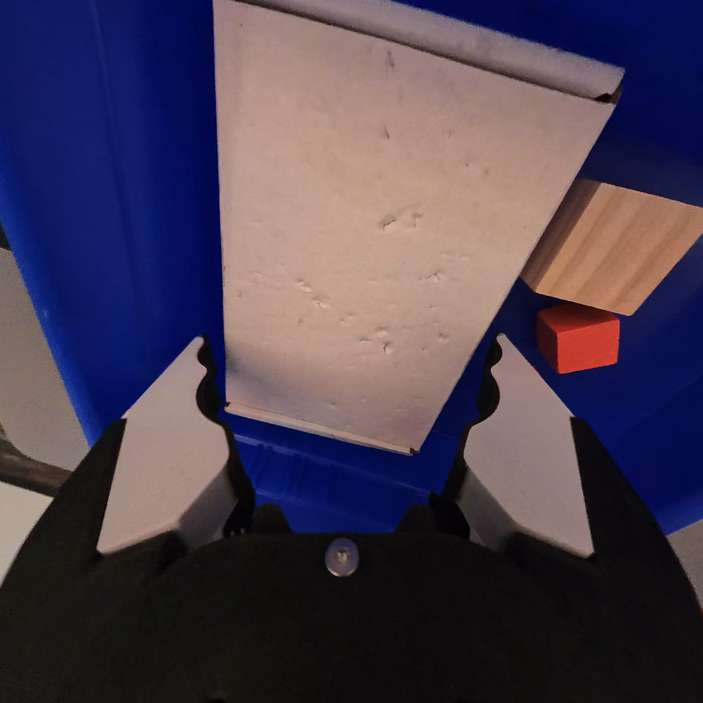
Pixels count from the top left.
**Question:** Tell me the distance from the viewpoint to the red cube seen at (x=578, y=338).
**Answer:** 13.8 cm

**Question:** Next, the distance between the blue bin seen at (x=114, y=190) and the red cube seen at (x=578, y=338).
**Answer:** 18.3 cm

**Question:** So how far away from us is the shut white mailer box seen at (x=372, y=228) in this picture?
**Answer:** 9.7 cm

